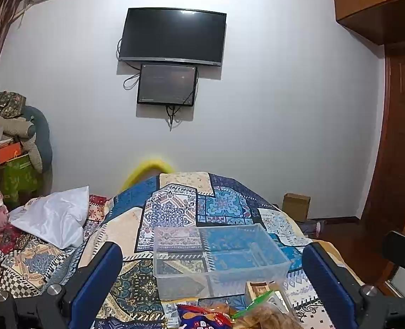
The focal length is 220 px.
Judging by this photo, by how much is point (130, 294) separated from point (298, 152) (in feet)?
5.499

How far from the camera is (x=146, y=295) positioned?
1.124 ft

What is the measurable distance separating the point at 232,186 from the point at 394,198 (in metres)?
1.777

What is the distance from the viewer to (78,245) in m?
0.734

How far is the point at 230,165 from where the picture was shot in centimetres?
165.3

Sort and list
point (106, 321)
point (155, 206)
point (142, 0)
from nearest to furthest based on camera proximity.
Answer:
point (106, 321) < point (155, 206) < point (142, 0)

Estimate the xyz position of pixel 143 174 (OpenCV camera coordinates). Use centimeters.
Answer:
(-44.0, 6.7, 158.6)

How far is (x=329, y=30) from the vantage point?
1458mm

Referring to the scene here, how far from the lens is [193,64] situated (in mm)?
1402

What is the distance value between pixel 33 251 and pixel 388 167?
2.642 m

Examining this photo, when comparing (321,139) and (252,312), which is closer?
(252,312)

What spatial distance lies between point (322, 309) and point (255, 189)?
1455mm

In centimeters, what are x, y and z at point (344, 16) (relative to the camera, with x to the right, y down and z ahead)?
(123.1, -136.9, 129.4)

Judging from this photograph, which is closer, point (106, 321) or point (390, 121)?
point (106, 321)

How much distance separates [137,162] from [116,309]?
4.398ft

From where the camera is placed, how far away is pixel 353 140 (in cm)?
172.3

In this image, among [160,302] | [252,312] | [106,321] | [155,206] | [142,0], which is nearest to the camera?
[252,312]

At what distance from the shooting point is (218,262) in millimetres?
458

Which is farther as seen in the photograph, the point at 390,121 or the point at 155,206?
the point at 390,121

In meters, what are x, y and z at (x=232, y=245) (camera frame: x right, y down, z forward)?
(0.075, 0.207, 0.526)

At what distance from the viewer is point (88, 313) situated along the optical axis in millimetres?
64

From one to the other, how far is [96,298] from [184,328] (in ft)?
0.657

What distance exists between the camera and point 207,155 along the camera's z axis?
63.53 inches
